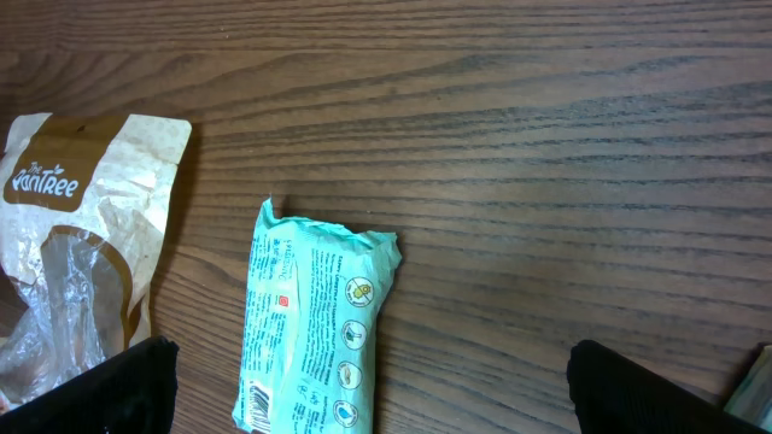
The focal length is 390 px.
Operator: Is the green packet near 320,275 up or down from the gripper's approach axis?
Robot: down
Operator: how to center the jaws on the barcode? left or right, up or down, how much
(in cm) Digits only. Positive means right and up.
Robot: -6.1, -9.1
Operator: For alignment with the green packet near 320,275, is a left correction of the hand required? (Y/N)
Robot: Y
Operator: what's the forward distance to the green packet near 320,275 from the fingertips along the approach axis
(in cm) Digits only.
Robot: 7.6
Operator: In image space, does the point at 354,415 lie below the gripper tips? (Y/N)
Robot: Y
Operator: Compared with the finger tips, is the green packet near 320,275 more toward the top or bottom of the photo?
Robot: top
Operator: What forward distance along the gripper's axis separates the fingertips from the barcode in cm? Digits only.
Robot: 6.5
